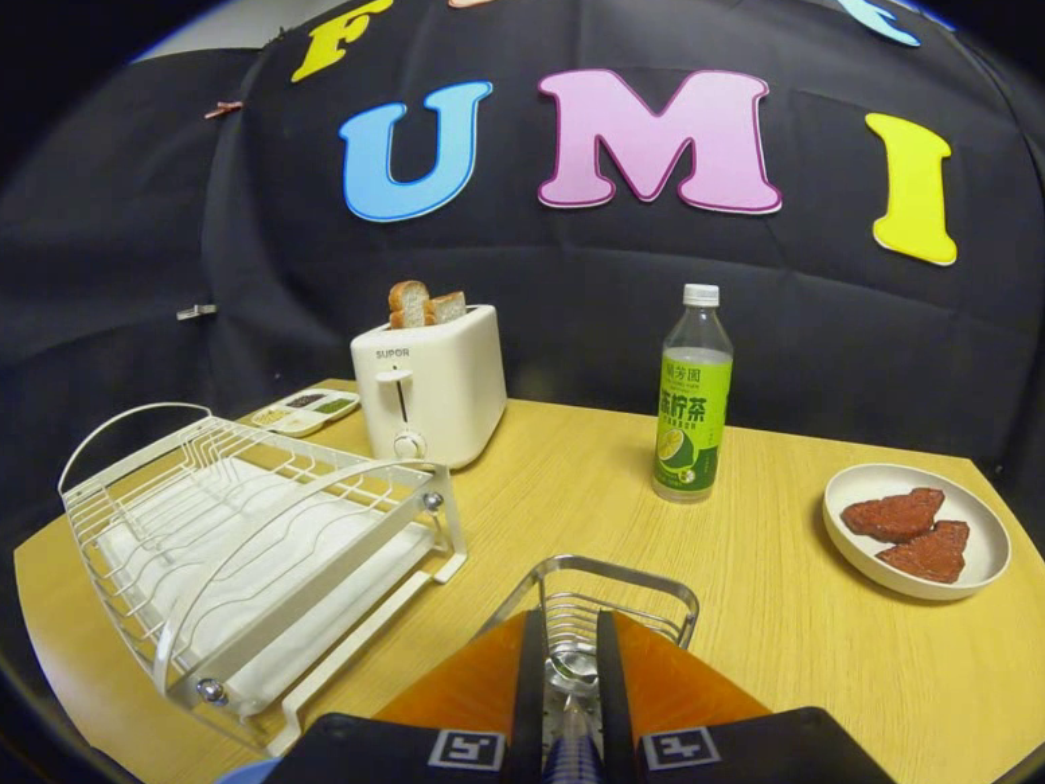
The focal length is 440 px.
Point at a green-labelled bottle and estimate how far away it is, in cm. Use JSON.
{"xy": [694, 405], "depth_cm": 34.4}
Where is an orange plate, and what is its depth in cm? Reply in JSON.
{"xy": [448, 697], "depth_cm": 8.5}
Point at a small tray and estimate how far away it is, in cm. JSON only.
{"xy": [305, 410], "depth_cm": 57.6}
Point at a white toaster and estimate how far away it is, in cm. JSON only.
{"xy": [428, 390], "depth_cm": 39.3}
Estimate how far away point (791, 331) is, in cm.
54.1
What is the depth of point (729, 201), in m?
0.48
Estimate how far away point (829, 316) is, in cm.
51.8
